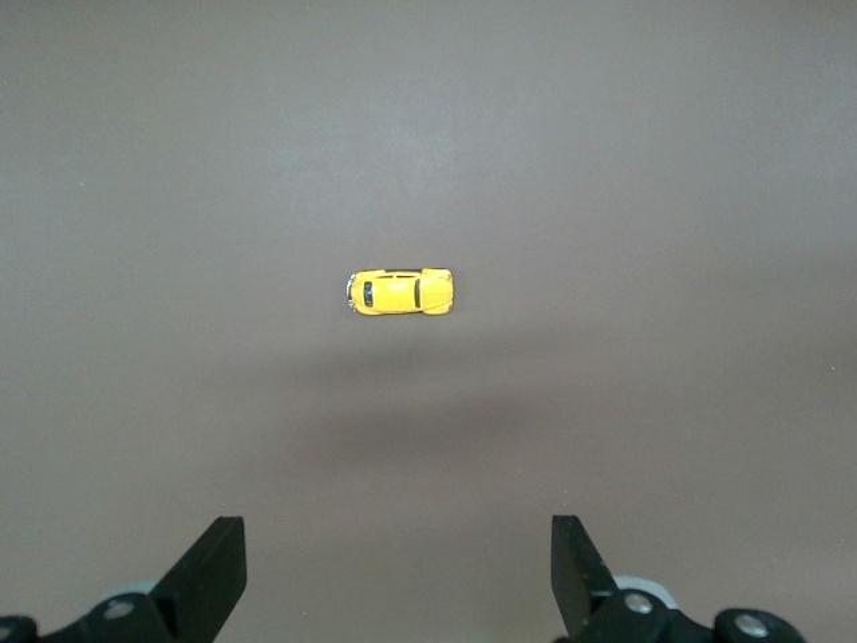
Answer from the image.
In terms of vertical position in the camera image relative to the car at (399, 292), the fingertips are further down.
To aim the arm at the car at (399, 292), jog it 0.9 inches to the left and 2.6 inches up.
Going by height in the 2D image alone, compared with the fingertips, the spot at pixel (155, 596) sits lower.
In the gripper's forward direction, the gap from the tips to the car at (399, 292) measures 14.4 inches.
